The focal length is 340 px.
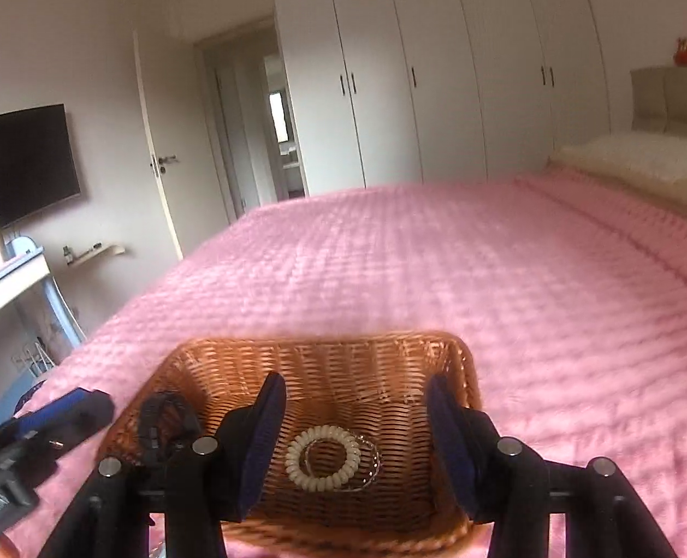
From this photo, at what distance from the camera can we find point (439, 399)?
0.323 feet

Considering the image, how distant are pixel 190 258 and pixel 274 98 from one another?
3.915 metres

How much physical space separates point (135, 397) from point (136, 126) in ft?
7.306

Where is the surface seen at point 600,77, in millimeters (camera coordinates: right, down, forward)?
(1651, -1371, 1418)

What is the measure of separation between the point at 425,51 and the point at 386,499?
6.934 feet

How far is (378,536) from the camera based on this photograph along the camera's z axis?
130 mm

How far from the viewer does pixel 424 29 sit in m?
1.551

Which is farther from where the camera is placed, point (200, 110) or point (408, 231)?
point (200, 110)

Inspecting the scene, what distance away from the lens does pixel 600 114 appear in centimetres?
152.9

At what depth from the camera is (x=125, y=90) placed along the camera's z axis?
1.611 m

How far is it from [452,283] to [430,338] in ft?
0.755

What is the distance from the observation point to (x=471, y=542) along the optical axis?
0.377 ft

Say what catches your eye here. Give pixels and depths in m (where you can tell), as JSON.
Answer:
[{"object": "spiral hair tie", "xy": [323, 463]}, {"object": "basket", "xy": [304, 352], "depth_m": 0.302}, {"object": "thin bracelet", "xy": [369, 463]}]

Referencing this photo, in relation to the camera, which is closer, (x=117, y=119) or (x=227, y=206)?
(x=117, y=119)

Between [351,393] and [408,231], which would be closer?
[351,393]

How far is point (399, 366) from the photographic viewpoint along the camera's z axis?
283 mm

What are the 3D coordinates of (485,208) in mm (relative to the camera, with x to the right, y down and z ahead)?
(380, -194, 839)

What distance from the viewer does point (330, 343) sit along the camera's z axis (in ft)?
0.973
